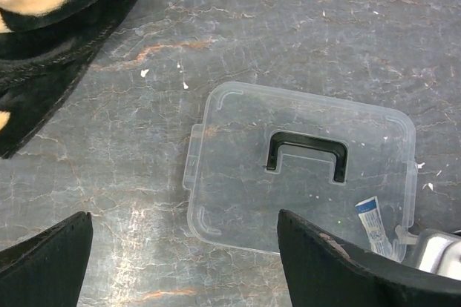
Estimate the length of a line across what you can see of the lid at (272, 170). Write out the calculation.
Real span ≈ 24.5 cm
Edge pixels: (188, 157), (414, 192)
Span in pixels = sqrt((414 - 188)^2 + (192 - 157)^2) = 229 px
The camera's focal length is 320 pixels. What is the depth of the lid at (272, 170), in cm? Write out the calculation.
Distance = focal length * real span / span in pixels = 320 * 24.5 / 229 = 34.2 cm
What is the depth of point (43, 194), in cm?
33.8
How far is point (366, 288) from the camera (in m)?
0.075
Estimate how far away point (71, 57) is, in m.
0.324
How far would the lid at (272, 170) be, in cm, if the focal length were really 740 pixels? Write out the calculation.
Distance = focal length * real span / span in pixels = 740 * 24.5 / 229 = 79.2 cm
